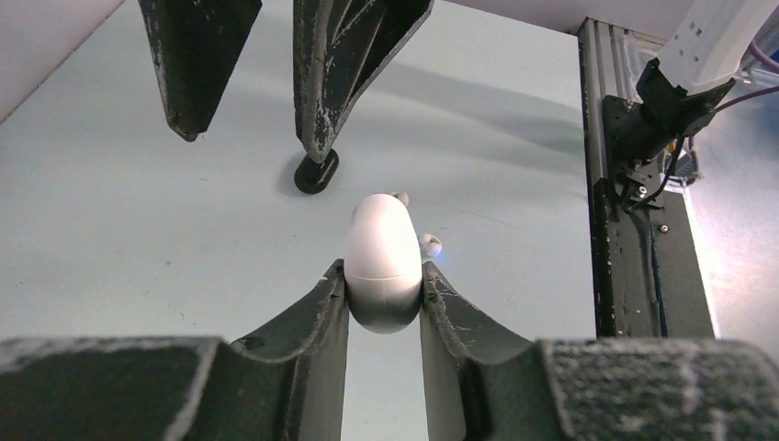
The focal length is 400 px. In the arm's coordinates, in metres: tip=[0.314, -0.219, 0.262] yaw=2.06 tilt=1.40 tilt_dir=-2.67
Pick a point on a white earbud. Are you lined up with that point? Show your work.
White earbud: pixel (428, 241)
Going straight down, the gripper lands at: (388, 271)
Offset right in the picture ≈ 0.074 m
Offset up in the picture ≈ 0.148 m
Picture right, in the arm's axes = (cos(yaw), sin(yaw)) = (cos(2.06), sin(2.06)) = (-0.470, 0.883)
Picture up, in the arm's axes = (-sin(yaw), cos(yaw)) = (-0.883, -0.470)
Move = offset right × picture right + offset up × picture up = 0.074 × (-0.470, 0.883) + 0.148 × (-0.883, -0.470) = (-0.165, -0.004) m
Target = tip + move = (0.314, -0.219) + (-0.165, -0.004) = (0.149, -0.223) m
Distance to move = √((-0.165)² + (-0.004)²) = 0.165 m
Lined up (within 0.02 m)? 0.165 ≥ 0.02, so no
